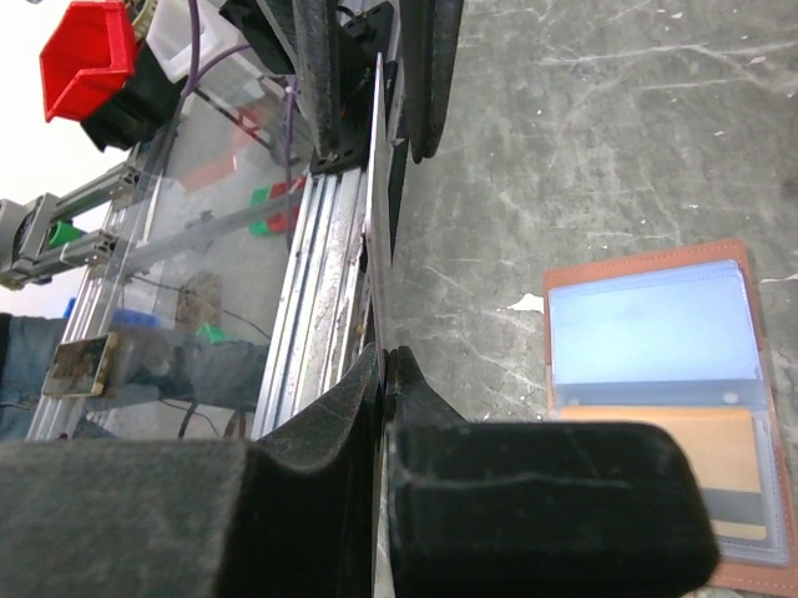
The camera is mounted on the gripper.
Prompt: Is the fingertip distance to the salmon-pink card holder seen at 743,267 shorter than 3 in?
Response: No

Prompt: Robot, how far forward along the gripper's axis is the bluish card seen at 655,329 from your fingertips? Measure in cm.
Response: Around 6.4 cm

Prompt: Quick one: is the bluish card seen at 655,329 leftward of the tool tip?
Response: No

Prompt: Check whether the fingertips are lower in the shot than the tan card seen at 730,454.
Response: No

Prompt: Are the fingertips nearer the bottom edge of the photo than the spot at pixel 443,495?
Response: No

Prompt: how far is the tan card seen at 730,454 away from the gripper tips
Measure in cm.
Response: Around 16.9 cm

